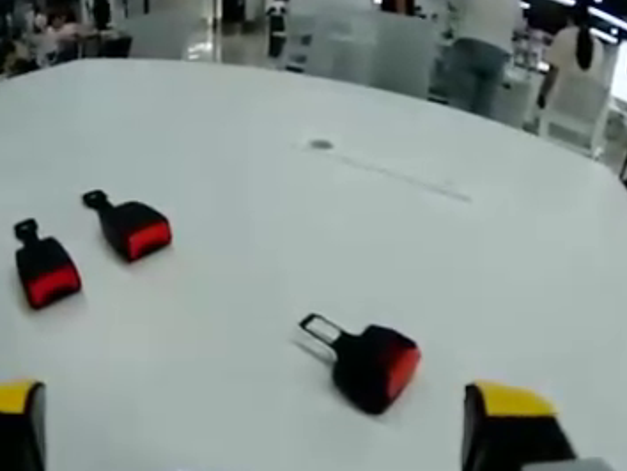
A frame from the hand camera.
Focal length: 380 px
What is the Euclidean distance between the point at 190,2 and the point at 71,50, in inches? 82.5
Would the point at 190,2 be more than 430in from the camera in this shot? No
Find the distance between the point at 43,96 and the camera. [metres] 0.847
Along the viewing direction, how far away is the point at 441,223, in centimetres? 44.5
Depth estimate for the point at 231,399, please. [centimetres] 22.0
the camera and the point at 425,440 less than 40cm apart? Yes
